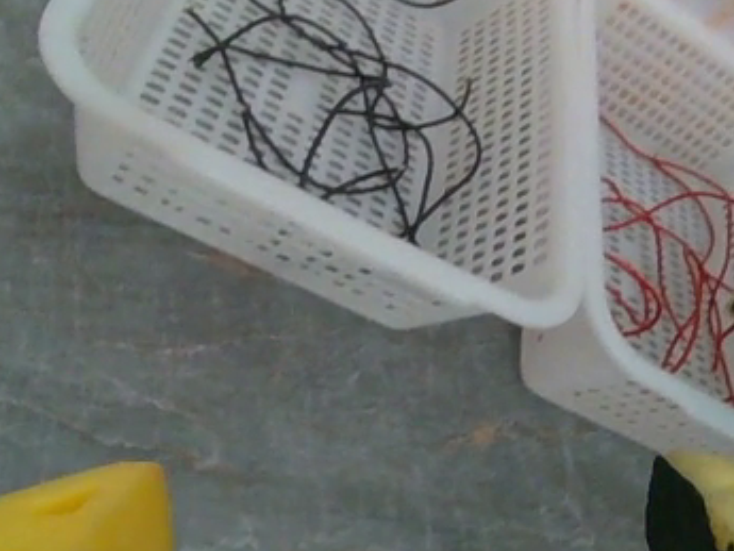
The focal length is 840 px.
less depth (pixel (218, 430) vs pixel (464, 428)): pixel (218, 430)
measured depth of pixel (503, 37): 55.9 centimeters
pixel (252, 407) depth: 40.1 centimeters
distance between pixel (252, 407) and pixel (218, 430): 2.1 centimeters
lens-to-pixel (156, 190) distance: 37.3 centimeters
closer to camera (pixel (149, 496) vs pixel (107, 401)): pixel (149, 496)
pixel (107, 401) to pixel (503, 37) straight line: 35.4 centimeters
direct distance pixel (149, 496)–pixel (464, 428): 38.1 centimeters
